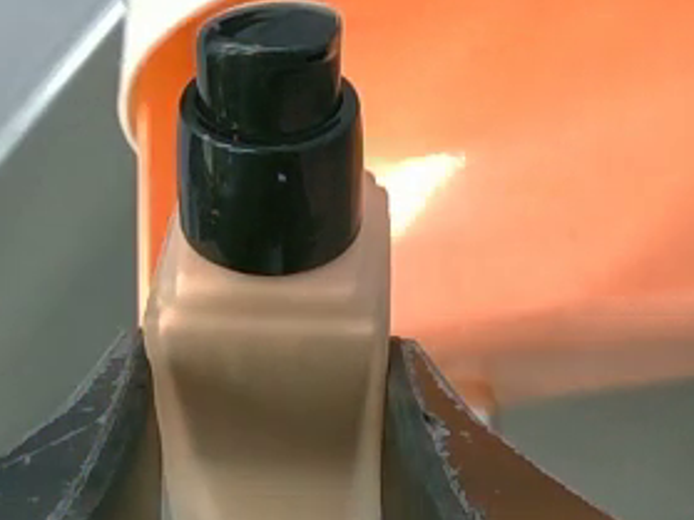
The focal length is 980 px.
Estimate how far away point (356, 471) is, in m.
0.141
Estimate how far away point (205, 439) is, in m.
0.136
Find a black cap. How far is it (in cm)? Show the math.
Pixel: (269, 118)
Edges: (271, 1), (271, 274)
Span in pixels = 274 - 1 = 273 px
Actual span ≈ 3.3 cm
Depth = focal length × actual span / span in pixels = 980 × 3.3 / 273 = 11.8 cm
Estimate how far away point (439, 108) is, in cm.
28.2
